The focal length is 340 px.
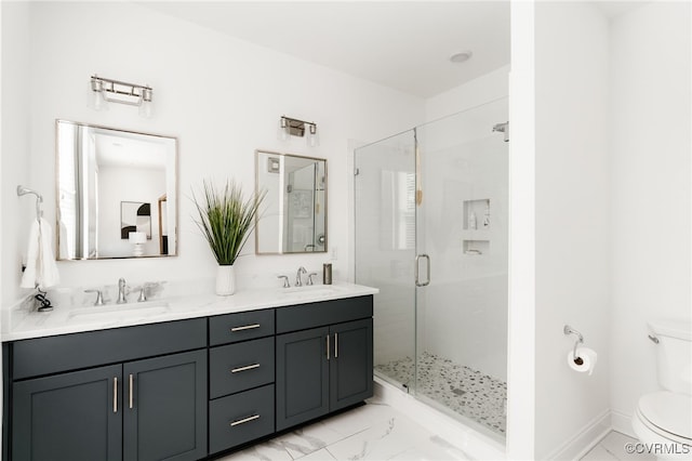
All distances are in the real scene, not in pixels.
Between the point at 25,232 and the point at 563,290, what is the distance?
2.87 m

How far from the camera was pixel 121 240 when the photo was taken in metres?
2.12

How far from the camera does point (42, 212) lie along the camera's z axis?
6.07ft

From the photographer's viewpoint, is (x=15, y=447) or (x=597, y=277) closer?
(x=15, y=447)

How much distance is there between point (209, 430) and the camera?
184 centimetres

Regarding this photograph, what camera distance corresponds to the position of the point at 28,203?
1863 millimetres

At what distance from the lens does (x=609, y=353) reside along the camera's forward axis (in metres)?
2.23

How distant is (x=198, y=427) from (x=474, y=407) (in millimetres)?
1667

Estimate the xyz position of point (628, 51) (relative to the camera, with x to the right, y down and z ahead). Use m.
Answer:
(1.76, -1.11, 2.14)

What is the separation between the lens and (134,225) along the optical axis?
2154 mm

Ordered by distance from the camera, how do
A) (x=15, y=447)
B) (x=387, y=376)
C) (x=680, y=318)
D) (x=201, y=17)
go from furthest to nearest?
1. (x=387, y=376)
2. (x=201, y=17)
3. (x=680, y=318)
4. (x=15, y=447)

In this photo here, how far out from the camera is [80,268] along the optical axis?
6.54 feet

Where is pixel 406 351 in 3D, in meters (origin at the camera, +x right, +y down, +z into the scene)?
(0.48, 0.97, 2.78)

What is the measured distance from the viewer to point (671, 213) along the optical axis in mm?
1985

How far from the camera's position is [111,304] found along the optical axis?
2029 millimetres

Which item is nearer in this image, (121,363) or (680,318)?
(121,363)

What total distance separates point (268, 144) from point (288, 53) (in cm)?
75

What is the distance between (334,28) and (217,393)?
2.43 metres

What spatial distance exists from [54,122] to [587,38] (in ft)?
10.1

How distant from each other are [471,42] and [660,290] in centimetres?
204

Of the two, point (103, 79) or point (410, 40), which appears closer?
point (103, 79)

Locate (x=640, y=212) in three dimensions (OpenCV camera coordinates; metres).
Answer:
(1.79, -0.11, 2.10)

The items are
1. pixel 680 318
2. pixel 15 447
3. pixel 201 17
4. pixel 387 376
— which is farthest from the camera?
pixel 387 376
